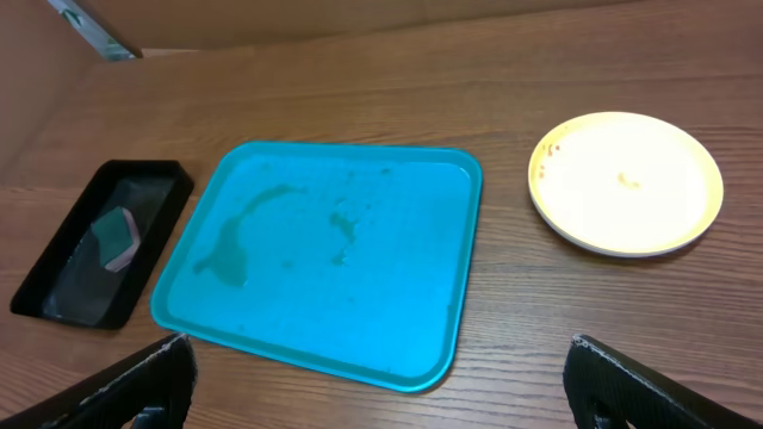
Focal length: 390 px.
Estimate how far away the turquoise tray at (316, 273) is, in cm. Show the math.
Physical span ~ 30.5 cm
Edges: (294, 363), (347, 146)
Span in pixels = sqrt((347 - 294)**2 + (363 - 146)**2) = 223 px
Depth = focal length * physical span / span in pixels = 390 * 30.5 / 223 = 53.3 cm
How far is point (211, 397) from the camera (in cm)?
44.4
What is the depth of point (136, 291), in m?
0.541
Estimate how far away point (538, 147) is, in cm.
46.2
